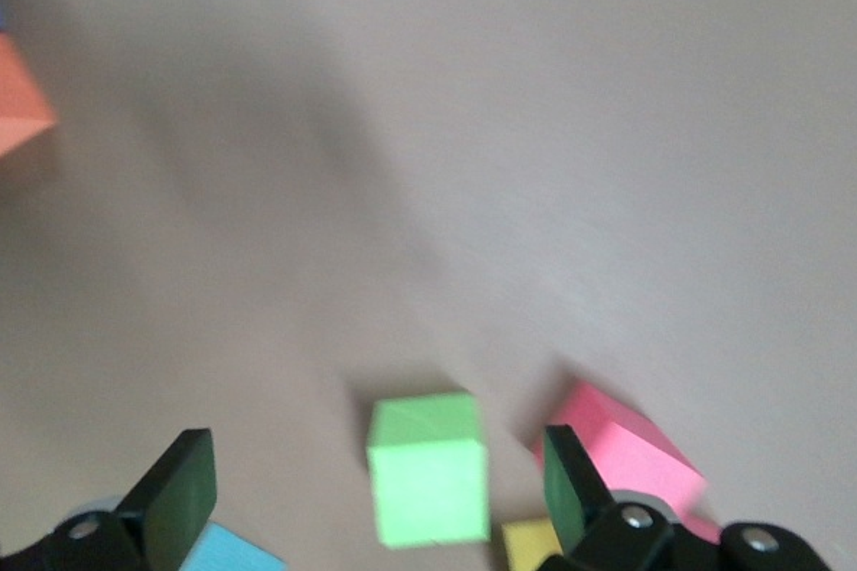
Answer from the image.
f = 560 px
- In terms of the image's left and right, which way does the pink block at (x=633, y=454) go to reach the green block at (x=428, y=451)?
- left
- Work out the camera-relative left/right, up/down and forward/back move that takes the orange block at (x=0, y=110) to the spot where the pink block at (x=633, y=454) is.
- 0.339 m to the right, 0.185 m down, 0.005 m forward
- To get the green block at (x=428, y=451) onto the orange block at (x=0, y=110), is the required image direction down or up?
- up
